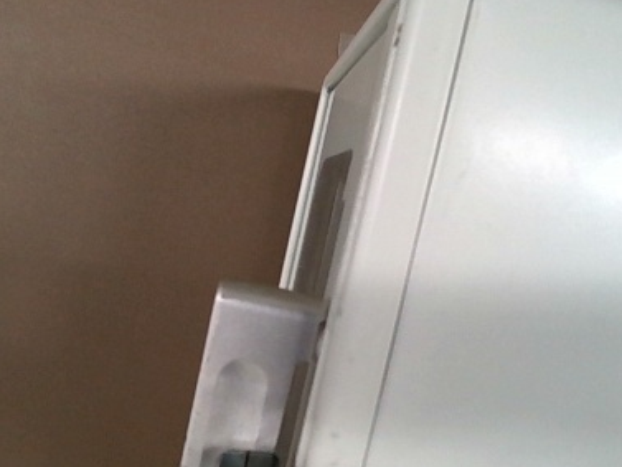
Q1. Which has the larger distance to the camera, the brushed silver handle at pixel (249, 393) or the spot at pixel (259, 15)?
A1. The spot at pixel (259, 15) sits farther back.

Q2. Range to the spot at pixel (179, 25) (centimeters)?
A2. It's about 32.8 cm away.

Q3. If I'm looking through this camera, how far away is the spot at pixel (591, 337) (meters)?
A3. 0.143 m.

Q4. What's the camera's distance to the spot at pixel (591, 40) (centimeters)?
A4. Depth: 13.9 cm.

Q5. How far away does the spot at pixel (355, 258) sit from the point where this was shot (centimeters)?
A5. 13.7 cm from the camera.

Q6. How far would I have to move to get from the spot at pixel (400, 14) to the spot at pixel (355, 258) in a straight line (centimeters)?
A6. roughly 5.4 cm

